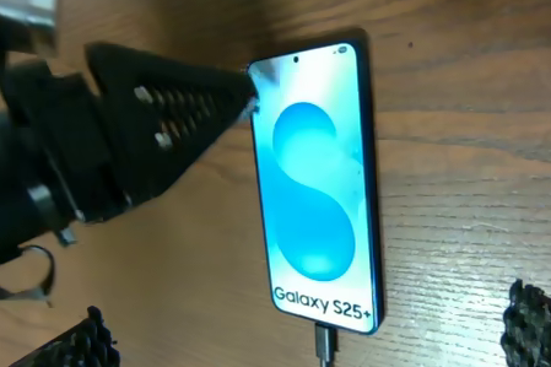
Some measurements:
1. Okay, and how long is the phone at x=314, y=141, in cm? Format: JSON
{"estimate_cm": 15.4}
